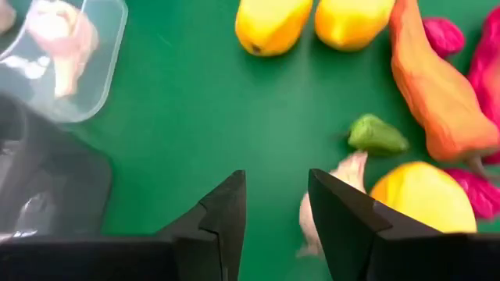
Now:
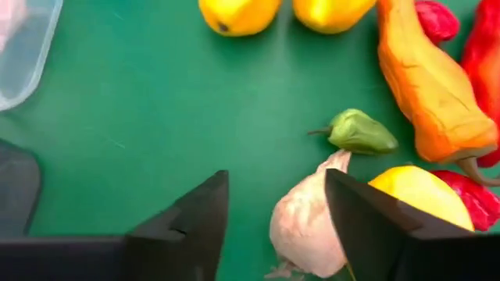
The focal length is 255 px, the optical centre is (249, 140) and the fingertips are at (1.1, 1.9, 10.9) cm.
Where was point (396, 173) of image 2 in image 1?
[406, 170]
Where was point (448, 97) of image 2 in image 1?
[454, 103]
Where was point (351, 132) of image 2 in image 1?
[367, 135]
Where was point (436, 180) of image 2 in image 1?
[442, 175]
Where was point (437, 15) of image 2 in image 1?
[444, 31]
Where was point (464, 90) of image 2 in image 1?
[468, 97]
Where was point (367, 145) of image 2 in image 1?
[382, 146]
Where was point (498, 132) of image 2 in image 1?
[498, 134]
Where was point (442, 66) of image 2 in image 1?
[448, 76]
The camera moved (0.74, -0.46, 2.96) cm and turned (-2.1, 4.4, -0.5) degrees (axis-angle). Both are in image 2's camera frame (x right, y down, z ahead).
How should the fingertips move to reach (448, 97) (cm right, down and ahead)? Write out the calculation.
Same point in image 1: (454, 103)
Lens distortion: small
Without the rotation = (454, 103) rotated by (2.1, -4.4, 0.5) degrees = (425, 97)
Disparity in x = 425 − 448 = -23 px
Pixels from centre = 425 − 249 = 176 px
Depth = (focal length × move right − pixels from centre × move ahead) ÷ disparity = (255 × 0.74 − 176 × 2.96) ÷ (-23) = (188.7 − 520.96) ÷ (-23) = -332.26 ÷ (-23) = 14.4 cm
Right of the camera ≈ 11.4 cm
Down from the camera ≈ -2.5 cm
Offset = (right, down, depth) − fingertips = (11.4, -2.5, 14.4) − (1.1, 1.9, 10.9) = (10.3, -4.4, 3.5) cm
If I closed now, would that point be between the fingertips? no
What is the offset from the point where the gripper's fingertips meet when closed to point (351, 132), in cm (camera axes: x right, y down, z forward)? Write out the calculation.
Same point in image 1: (367, 135)
Lens distortion: small
Without the rotation = (367, 135) rotated by (2.1, -4.4, 0.5) degrees = (344, 127)
Disparity in x = 344 − 351 = -7 px, too small to triangulate
Estimated depth ≈ 14.2 cm
Right of the camera = (x − centre x) × depth ÷ focal length = (351 − 249) × 14.2 ÷ 255 = 5.7 cm
Down from the camera = (y − centre y) × depth ÷ focal length = (132 − 140) × 14.2 ÷ 255 = -0.4 cm
Offset = (right, down, depth) − fingertips = (5.7, -0.4, 14.2) − (1.1, 1.9, 10.9) = (4.6, -2.3, 3.3) cm
If I closed now, would that point be between the fingertips? no
